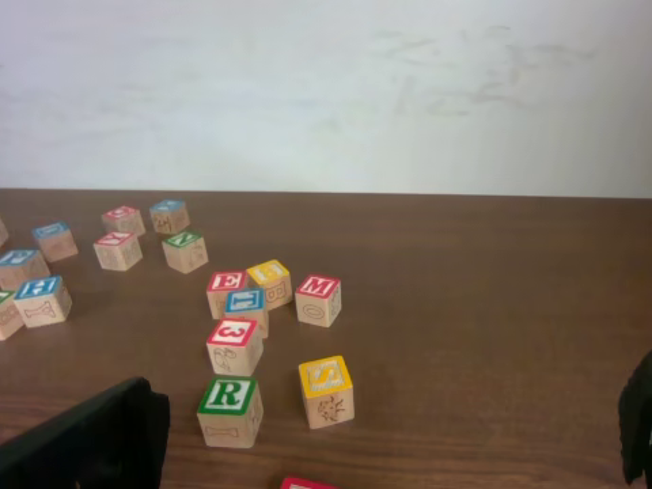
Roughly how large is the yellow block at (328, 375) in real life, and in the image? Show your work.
True size ~ 3.0 cm
Opposite edges: (301, 382), (346, 371)
Size in the image = sqrt((346 - 301)**2 + (382 - 371)**2) = 46 px
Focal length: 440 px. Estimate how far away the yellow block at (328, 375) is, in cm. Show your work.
Depth = focal length * true size / size in the image = 440 * 3.0 / 46 = 28.7 cm
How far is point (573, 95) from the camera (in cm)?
54.4
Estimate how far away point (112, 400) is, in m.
0.077
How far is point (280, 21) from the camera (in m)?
0.527
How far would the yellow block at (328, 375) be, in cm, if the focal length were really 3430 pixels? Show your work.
Depth = focal length * true size / size in the image = 3430 * 3.0 / 46 = 223.7 cm
